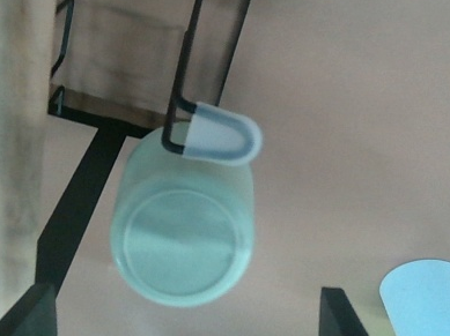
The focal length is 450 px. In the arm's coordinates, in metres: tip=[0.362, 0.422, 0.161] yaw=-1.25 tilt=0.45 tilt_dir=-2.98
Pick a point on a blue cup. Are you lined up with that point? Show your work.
Blue cup: at (182, 222)
Spot straight below the gripper: (205, 206)
Offset right in the picture ≈ -0.011 m
Offset up in the picture ≈ -0.008 m
Picture right, in the arm's axes = (cos(yaw), sin(yaw)) = (cos(-1.25), sin(-1.25)) = (0.315, -0.949)
Picture up, in the arm's axes = (-sin(yaw), cos(yaw)) = (0.949, 0.315)
Move = offset right × picture right + offset up × picture up = -0.011 × (0.315, -0.949) + (-0.008) × (0.949, 0.315) = (-0.011, 0.008) m
New position = tip + move = (0.362, 0.422) + (-0.011, 0.008) = (0.351, 0.430) m
Distance to move = √((-0.011)² + 0.008²) = 0.014 m
Lined up (within 0.02 m)? 0.014 < 0.02, so yes
